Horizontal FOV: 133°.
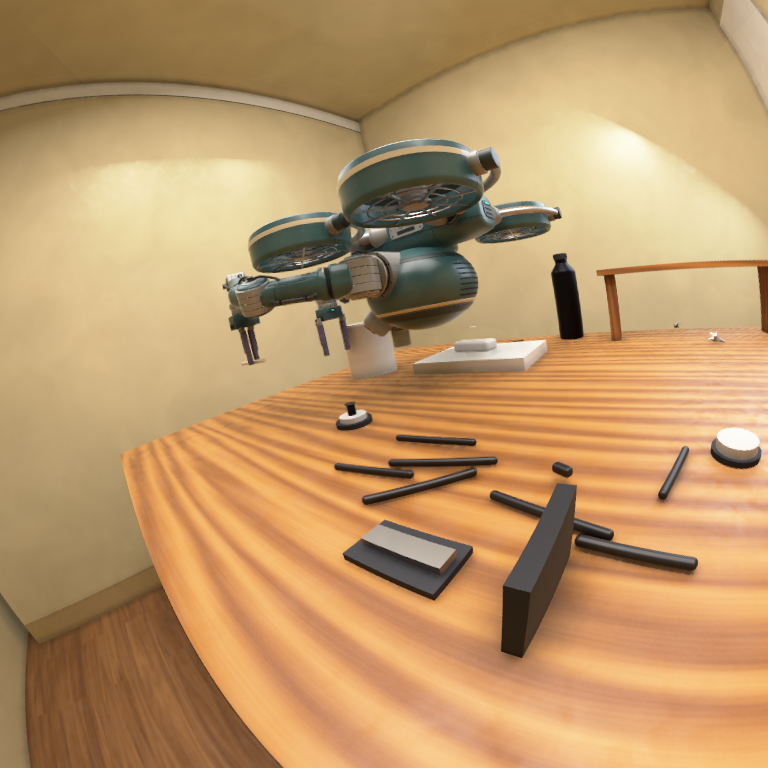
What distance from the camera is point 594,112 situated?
43.83 inches

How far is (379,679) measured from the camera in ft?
0.48

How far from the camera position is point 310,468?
19.43 inches

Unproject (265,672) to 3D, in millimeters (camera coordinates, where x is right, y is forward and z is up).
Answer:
(-81, 155, -197)

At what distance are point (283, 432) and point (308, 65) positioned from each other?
6.939ft

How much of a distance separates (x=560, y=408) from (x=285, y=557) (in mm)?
472

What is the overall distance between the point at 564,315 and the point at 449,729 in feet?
4.01

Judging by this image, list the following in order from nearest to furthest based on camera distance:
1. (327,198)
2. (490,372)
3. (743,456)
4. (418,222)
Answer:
1. (743,456)
2. (418,222)
3. (490,372)
4. (327,198)

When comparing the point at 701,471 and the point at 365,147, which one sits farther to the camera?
the point at 365,147

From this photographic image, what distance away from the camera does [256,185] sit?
1.54 metres

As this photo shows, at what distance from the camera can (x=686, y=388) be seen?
422mm

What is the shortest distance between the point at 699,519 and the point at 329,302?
3.307 feet

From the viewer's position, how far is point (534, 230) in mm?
810

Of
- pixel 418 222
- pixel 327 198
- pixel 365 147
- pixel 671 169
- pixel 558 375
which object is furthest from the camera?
pixel 365 147

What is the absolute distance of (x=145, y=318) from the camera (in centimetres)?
117.0

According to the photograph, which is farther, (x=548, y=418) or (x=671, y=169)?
(x=671, y=169)

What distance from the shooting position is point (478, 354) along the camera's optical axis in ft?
3.14

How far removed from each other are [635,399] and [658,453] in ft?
0.65

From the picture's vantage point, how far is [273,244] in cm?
59.0

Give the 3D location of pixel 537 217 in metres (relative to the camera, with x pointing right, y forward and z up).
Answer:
(0.403, 0.728, 0.437)

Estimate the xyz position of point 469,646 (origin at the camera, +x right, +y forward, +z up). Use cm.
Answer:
(5.5, 16.0, -16.8)

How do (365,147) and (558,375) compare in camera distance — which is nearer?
(558,375)

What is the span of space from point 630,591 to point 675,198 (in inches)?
75.88
